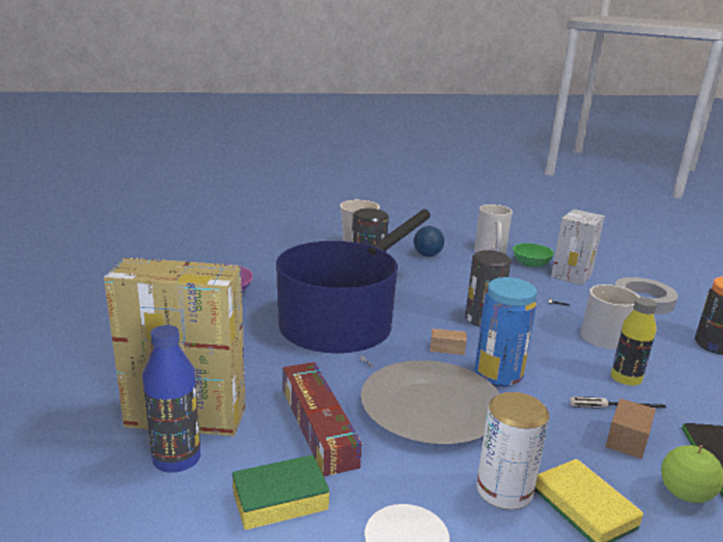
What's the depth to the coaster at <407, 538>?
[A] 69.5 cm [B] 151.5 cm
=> A
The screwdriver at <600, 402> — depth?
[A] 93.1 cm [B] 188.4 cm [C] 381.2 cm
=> A
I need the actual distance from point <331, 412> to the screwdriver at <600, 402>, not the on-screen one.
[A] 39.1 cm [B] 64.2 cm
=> A
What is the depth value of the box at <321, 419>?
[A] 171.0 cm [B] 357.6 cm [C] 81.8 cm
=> C
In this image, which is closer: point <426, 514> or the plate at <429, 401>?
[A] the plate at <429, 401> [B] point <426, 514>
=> B
